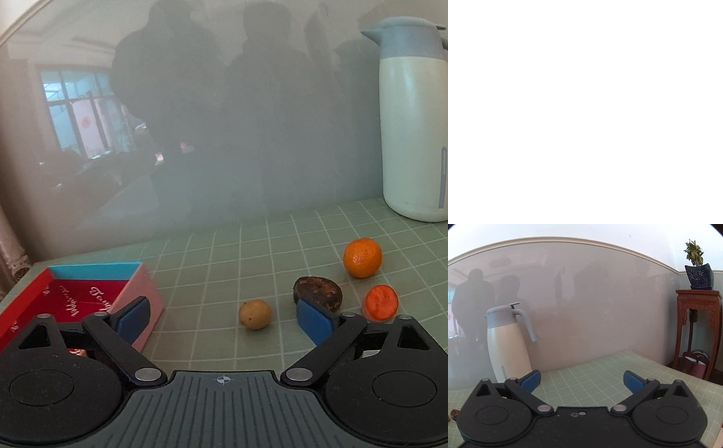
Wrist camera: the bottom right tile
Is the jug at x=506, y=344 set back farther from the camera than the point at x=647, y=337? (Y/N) N
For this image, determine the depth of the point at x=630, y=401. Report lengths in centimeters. Roughly 6.1 cm from the viewpoint.
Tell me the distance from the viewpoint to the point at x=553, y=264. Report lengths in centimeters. Close to 44.3 cm.
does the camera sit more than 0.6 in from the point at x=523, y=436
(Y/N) Y
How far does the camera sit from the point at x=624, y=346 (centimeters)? About 65.6 cm from the camera.
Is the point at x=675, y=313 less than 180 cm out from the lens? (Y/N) Y
